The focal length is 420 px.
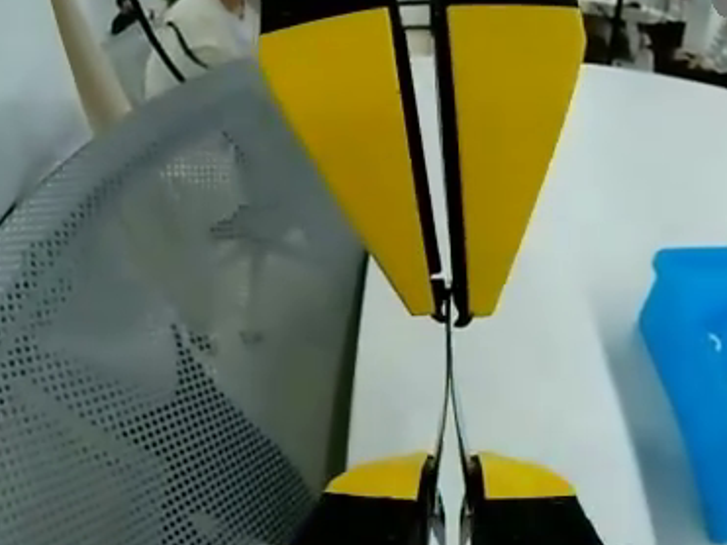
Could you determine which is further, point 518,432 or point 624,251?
point 624,251

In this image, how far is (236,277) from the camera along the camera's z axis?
21.6cm

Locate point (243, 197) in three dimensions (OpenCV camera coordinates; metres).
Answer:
(-0.070, -0.042, 0.230)

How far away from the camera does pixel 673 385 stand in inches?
6.74

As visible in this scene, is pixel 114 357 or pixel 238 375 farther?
pixel 238 375

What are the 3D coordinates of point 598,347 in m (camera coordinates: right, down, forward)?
(0.134, 0.046, 0.209)

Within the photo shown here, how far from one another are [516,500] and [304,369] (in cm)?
17.0

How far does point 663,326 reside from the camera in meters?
0.184

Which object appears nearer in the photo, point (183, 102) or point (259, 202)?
point (183, 102)

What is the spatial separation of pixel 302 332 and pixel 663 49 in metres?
2.416

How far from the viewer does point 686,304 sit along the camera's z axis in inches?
6.32

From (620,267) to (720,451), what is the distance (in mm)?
157

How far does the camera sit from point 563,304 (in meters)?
0.236

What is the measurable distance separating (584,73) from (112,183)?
0.682m

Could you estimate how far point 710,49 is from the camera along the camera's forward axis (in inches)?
50.21

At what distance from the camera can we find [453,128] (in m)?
0.051

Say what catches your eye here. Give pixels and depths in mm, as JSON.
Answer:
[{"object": "white tabletop", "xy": [600, 244], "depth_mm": 269}]

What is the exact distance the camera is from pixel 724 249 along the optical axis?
0.584 ft
